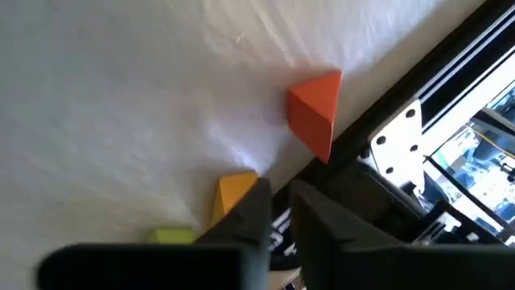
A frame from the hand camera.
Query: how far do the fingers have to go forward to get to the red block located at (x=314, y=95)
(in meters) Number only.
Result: 0.058
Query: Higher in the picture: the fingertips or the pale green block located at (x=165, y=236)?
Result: The fingertips
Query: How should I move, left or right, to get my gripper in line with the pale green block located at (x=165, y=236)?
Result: left
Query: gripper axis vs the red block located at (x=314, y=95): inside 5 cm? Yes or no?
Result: Yes
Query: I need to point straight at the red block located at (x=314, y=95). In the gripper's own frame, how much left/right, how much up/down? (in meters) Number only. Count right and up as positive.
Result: 0.022, 0.029
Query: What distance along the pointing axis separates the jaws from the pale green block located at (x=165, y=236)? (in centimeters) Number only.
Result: 4.2
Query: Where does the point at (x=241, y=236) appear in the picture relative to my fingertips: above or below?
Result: Below
